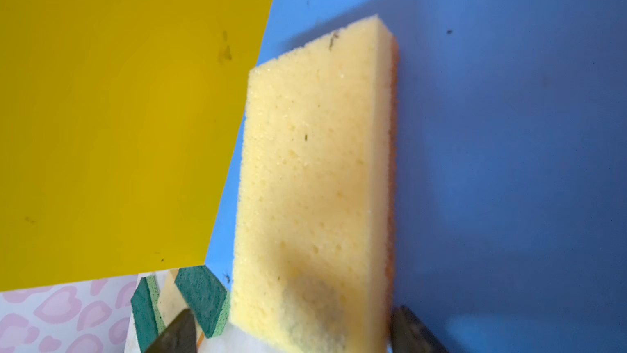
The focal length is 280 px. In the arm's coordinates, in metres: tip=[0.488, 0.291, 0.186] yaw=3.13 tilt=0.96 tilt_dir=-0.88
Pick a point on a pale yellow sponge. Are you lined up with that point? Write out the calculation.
Pale yellow sponge: at (312, 285)
Spot straight below the gripper: (303, 318)
Gap right in the picture ≈ 0.005 m
Gap up in the picture ≈ 0.011 m
Picture right, in the arm's axes = (cos(yaw), sin(yaw)) = (cos(3.13), sin(3.13)) = (-1.000, 0.012)
Picture up, in the arm's axes = (-sin(yaw), cos(yaw)) = (-0.012, -1.000)
Move = gap right × picture right + gap up × picture up = 0.005 × (-1.000, 0.012) + 0.011 × (-0.012, -1.000) = (-0.005, -0.011) m
New position = tip + move = (0.488, 0.291) + (-0.005, -0.011) = (0.483, 0.280) m
Length of the move = √((-0.005)² + (-0.011)²) = 0.012 m
Lined up (within 0.02 m)? 0.012 < 0.02, so yes
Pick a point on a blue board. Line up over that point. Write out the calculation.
Blue board: at (536, 15)
Spot straight below the gripper: (303, 318)
Gap right in the picture ≈ 0.076 m
Gap up in the picture ≈ 0.089 m
Picture right, in the arm's axes = (cos(yaw), sin(yaw)) = (cos(3.13), sin(3.13)) = (-1.000, 0.012)
Picture up, in the arm's axes = (-sin(yaw), cos(yaw)) = (-0.012, -1.000)
Move = gap right × picture right + gap up × picture up = 0.076 × (-1.000, 0.012) + 0.089 × (-0.012, -1.000) = (-0.077, -0.088) m
New position = tip + move = (0.488, 0.291) + (-0.077, -0.088) = (0.411, 0.203) m
Length of the move = √((-0.077)² + (-0.088)²) = 0.117 m
Lined up before moving (within 0.02 m)? 0.117 ≥ 0.02, so no
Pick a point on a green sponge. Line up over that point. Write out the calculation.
Green sponge: at (203, 291)
Spot straight below the gripper: (303, 318)
Gap right in the picture ≈ -0.304 m
Gap up in the picture ≈ -0.051 m (measured in the arm's xy plane; from this camera angle, the point appears above the landing spot)
Picture right, in the arm's axes = (cos(yaw), sin(yaw)) = (cos(3.13), sin(3.13)) = (-1.000, 0.012)
Picture up, in the arm's axes = (-sin(yaw), cos(yaw)) = (-0.012, -1.000)
Move = gap right × picture right + gap up × picture up = -0.304 × (-1.000, 0.012) + (-0.051) × (-0.012, -1.000) = (0.305, 0.047) m
New position = tip + move = (0.488, 0.291) + (0.305, 0.047) = (0.793, 0.338) m
Length of the move = √(0.305² + 0.047²) = 0.309 m
Lined up before moving (within 0.02 m)? 0.309 ≥ 0.02, so no
